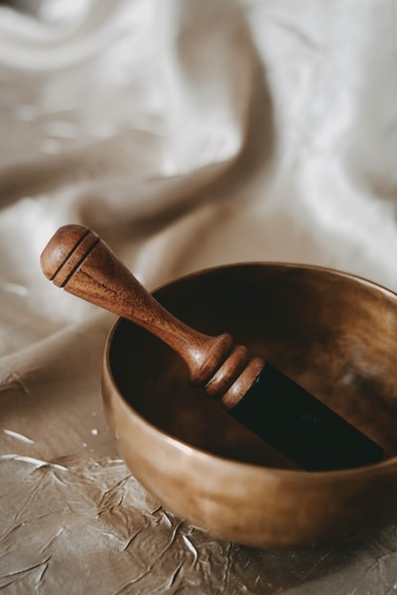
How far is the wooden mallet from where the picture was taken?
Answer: About 49.4 cm.
